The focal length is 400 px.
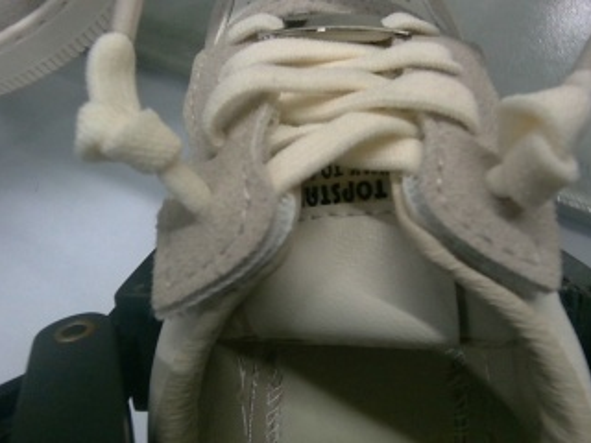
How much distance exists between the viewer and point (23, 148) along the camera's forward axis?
0.697ft

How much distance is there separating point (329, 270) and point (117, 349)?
3.6cm

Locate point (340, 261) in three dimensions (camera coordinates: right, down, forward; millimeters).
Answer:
(7, 6, 60)

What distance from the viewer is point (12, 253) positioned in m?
0.185

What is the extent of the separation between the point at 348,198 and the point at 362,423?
3.7cm

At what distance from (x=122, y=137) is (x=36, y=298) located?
0.160 meters

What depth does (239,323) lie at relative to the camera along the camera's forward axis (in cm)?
6.3

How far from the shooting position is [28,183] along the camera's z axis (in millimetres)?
201

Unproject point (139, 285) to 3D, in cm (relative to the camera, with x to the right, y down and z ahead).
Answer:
(-2.9, 1.2, 7.5)

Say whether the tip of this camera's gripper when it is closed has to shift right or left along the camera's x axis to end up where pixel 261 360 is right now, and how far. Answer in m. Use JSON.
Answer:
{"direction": "left", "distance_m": 0.020}

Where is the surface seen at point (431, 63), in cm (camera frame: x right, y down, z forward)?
(2.1, -2.5, 6.2)

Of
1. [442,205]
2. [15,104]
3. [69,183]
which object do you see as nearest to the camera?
[442,205]

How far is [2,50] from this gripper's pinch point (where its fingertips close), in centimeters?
14.5

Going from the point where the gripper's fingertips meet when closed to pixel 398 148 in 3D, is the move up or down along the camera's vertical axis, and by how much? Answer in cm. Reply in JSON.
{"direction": "up", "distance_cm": 1.7}

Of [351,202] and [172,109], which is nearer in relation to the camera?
[351,202]

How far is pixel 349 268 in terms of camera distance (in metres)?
0.060

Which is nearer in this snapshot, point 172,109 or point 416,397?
point 416,397

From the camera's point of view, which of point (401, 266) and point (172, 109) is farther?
point (172, 109)

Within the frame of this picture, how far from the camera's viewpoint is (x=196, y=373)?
0.202 feet

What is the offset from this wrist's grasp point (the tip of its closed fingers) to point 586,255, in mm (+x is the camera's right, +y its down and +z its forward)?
(93, 6, 31)

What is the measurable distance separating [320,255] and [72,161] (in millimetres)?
185

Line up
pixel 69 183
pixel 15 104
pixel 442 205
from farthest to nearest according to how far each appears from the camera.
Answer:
pixel 15 104 → pixel 69 183 → pixel 442 205

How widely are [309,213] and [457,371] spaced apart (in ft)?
0.117

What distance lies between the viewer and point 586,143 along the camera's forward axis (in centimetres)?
16.1

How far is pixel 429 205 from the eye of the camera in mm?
52

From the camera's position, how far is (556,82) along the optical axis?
0.175 meters

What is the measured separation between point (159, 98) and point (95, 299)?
0.106m
